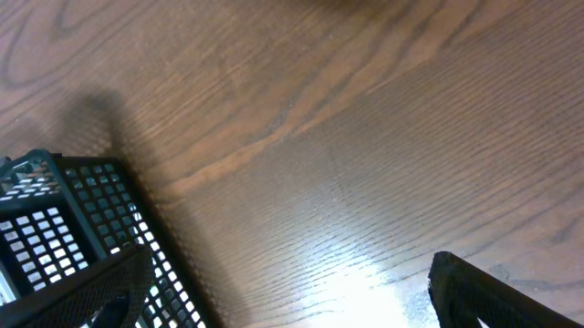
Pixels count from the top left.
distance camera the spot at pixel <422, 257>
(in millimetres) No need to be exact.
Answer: 264
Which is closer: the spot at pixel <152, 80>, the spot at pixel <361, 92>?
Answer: spot at pixel <361, 92>
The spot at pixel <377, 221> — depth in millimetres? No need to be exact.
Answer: 271
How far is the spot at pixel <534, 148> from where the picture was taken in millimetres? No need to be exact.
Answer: 231
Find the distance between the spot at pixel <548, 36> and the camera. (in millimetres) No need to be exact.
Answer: 219
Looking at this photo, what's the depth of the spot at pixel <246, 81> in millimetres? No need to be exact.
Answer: 288
